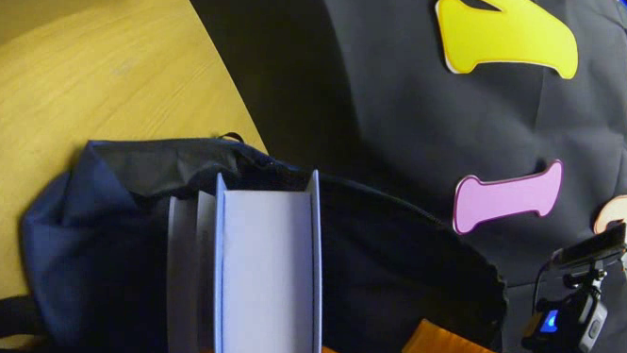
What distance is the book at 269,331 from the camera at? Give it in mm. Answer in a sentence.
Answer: Measured from the camera, the book at 269,331 is 95 mm away.
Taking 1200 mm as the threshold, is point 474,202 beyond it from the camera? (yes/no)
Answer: No.
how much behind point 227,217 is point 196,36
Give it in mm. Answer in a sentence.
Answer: The distance from the camera to point 196,36 minus the distance to point 227,217 comes out to 238 mm.
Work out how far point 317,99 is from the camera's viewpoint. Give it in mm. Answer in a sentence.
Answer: The image puts point 317,99 at a depth of 430 mm.
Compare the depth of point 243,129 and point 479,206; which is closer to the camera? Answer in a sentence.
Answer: The nearer to the camera, of point 243,129 and point 479,206, is point 243,129.
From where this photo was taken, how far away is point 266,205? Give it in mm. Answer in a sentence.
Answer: In this image, the depth of point 266,205 is roughly 119 mm.
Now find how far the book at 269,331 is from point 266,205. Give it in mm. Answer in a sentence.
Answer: The 3D distance between point 266,205 and the book at 269,331 comes to 56 mm.
